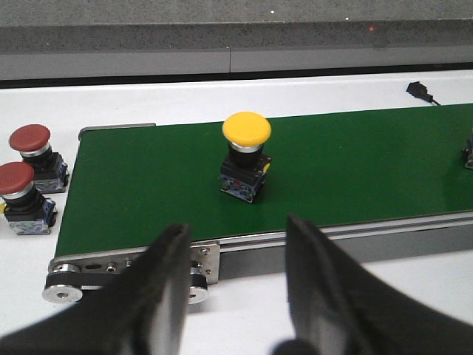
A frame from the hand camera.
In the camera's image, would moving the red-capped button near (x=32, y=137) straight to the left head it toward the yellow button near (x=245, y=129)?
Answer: No.
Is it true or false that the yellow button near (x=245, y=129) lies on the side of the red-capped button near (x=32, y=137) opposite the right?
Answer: False.
